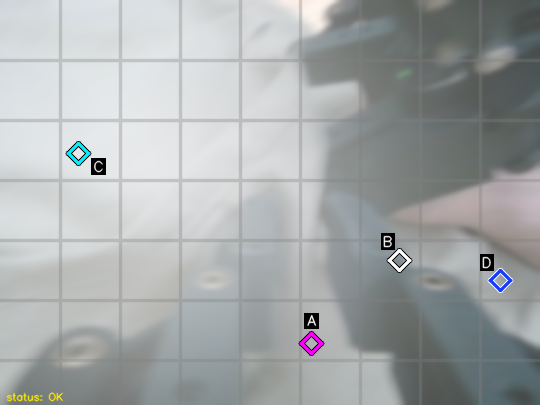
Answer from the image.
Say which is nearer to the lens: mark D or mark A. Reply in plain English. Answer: Of mark D and mark A, nearest the camera position is mark A.
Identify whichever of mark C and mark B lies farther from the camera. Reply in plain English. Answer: Of mark C and mark B, the more remote from the camera is mark C.
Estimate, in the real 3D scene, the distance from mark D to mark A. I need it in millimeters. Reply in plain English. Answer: Measured in 3D, the distance from mark D to mark A is 93 millimetres.
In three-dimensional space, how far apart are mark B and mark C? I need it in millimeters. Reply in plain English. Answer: Straight-line distance, mark B to mark C: 151 millimetres.
